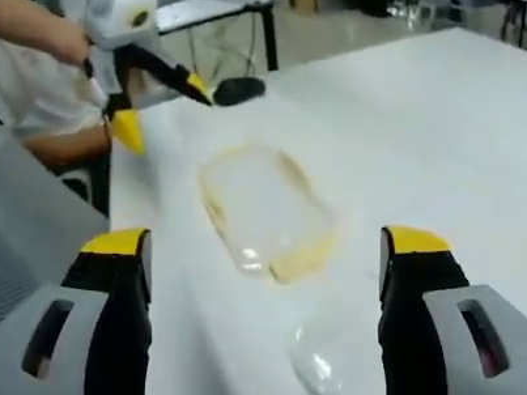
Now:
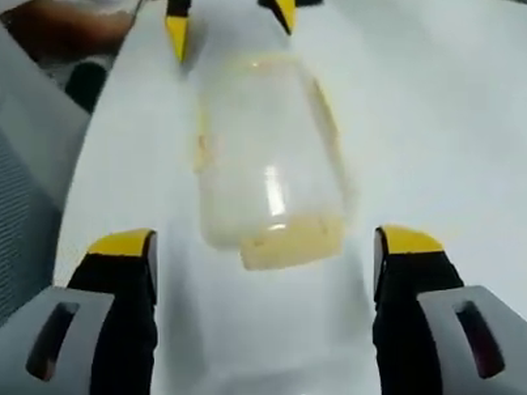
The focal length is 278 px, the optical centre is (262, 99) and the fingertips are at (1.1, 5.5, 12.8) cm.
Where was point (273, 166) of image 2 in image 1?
[270, 215]
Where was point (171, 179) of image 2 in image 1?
[200, 242]
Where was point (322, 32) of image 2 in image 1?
[274, 115]
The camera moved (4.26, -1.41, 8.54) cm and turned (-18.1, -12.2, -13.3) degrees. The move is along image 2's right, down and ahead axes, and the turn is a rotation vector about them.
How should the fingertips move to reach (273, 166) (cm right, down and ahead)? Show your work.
Same point in image 1: (270, 215)
Lens distortion: too large to triangulate
Estimated depth ≈ 20.4 cm
Right of the camera = (x - centre x) * depth / focal length = (273 - 262) * 20.4 / 278 = 0.8 cm
Down from the camera = (y - centre y) * depth / focal length = (166 - 99) * 20.4 / 278 = 4.9 cm
Offset = (right, down, depth) - fingertips = (0.8, 4.9, 20.4) - (1.1, 5.5, 12.8) = (-0.3, -0.6, 7.6) cm
If I closed now, would that point be between the fingertips? no
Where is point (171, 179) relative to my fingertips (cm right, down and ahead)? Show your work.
Same point in image 1: (200, 242)
Lens distortion: too large to triangulate
Estimated depth ≈ 19.8 cm
Right of the camera ≈ -6.9 cm
Down from the camera ≈ 6.1 cm
Offset = (right, down, depth) - fingertips = (-6.9, 6.1, 19.8) - (1.1, 5.5, 12.8) = (-8.0, 0.6, 7.0) cm
If I closed now, would that point be between the fingertips? no
